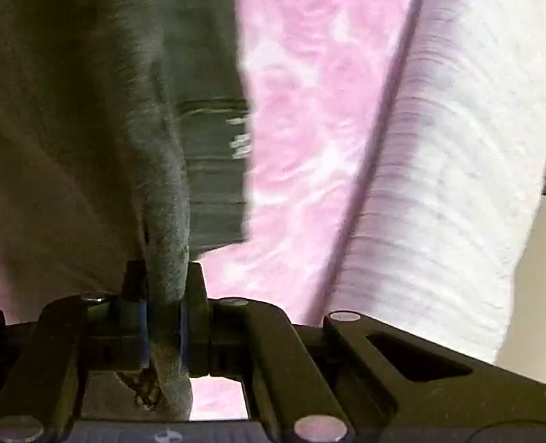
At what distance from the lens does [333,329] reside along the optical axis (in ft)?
0.310

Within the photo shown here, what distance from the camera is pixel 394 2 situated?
2.014 feet

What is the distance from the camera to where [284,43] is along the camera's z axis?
449mm

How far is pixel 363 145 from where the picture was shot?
592mm

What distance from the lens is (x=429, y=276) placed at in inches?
22.88

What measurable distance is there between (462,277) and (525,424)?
1.932 feet

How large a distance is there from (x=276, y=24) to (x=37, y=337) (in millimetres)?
410

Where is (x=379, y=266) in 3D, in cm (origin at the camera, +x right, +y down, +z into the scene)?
(12.2, 5.3, 58.0)

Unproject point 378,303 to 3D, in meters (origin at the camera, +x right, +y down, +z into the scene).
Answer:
(0.120, 0.092, 0.566)

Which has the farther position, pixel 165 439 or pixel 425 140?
pixel 425 140

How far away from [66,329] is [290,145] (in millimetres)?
410

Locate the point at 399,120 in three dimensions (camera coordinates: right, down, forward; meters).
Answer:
(0.161, -0.120, 0.621)

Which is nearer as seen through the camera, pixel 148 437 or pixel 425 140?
pixel 148 437

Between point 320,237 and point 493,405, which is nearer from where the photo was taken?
point 493,405

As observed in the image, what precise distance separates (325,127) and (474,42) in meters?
0.308

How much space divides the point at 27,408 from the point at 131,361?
0.038 meters

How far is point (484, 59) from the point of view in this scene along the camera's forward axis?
2.181 feet

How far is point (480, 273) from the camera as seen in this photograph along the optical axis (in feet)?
2.108

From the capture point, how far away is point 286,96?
0.463m

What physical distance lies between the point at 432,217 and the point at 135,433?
1.882 ft

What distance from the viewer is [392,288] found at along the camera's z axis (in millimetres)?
572
